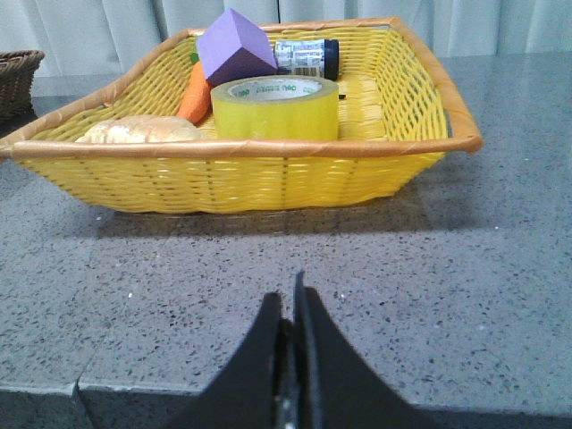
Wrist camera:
1. Where does the purple block lie vertically with respect to the gripper's line of approach, according to the wrist camera in centimeters? Format: JSON Use signs: + is down.
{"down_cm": -6.3}
2. What is the carrot's position relative to the fingertips, in the tool frame in centimeters? Format: JSON Count right and down and forward as positive.
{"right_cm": -10.1, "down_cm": -1.7, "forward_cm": 38.6}
3. Find: distance between gripper tips and the tape. I need it in centimeters. Format: JSON
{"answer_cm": 24.5}
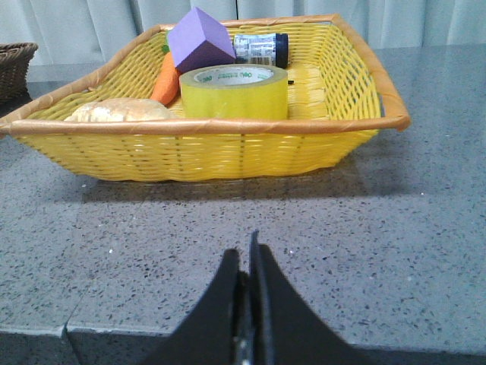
4. Where does the yellow tape lie vertically with respect to the gripper's line of approach, according to the wrist camera in centimeters? Format: JSON Positive means down.
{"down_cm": -2.2}
5. What is the orange carrot's position relative to the fingertips, in the tool frame in centimeters? Format: JSON Use signs: + is right and down and forward.
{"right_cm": -10.0, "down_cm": -1.6, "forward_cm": 38.3}
6. Find: distance between gripper tips and the purple block. I need it in centimeters. Format: JSON
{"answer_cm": 39.8}
